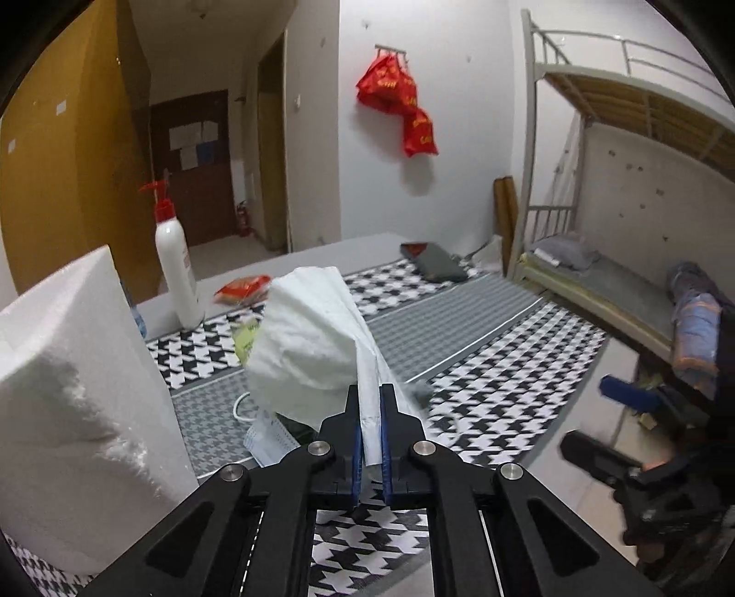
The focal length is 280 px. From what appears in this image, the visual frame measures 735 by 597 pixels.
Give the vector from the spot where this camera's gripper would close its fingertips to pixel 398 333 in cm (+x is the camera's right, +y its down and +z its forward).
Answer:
(3.6, -1.7, 21.8)

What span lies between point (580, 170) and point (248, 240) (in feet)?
11.49

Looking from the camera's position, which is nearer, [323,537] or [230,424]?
[323,537]

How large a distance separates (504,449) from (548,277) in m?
1.26

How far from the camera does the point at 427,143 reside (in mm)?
1278

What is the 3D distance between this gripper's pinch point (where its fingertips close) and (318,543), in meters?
0.12

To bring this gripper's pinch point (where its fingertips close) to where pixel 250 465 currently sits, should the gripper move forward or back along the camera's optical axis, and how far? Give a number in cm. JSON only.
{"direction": "forward", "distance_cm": 6.5}

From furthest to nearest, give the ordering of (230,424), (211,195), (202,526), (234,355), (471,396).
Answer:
1. (211,195)
2. (234,355)
3. (471,396)
4. (230,424)
5. (202,526)

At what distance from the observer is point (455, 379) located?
279 millimetres

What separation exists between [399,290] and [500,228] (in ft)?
6.62

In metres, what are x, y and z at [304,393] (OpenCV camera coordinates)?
(-0.034, 0.039, 0.141)

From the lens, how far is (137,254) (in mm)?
1611

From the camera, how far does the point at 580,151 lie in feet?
4.39

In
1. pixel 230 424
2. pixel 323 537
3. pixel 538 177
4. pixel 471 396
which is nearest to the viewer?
pixel 323 537

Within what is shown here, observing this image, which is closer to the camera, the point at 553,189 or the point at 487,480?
the point at 487,480

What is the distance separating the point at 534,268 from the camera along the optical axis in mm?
1260

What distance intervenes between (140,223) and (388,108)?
2268mm

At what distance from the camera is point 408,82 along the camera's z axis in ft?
3.30

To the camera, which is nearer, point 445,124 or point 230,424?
point 230,424

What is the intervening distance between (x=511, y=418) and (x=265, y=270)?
471mm

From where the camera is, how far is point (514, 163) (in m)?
1.87

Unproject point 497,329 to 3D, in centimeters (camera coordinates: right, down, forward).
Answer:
(17.2, 1.3, 35.2)

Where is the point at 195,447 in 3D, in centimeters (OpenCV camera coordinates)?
(-15.9, 11.7, 20.2)

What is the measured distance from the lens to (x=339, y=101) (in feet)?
3.34

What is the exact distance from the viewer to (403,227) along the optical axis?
62.09 inches

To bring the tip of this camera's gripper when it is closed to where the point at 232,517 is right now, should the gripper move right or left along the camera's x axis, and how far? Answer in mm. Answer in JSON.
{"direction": "left", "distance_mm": 32}

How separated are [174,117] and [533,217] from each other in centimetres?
391.3
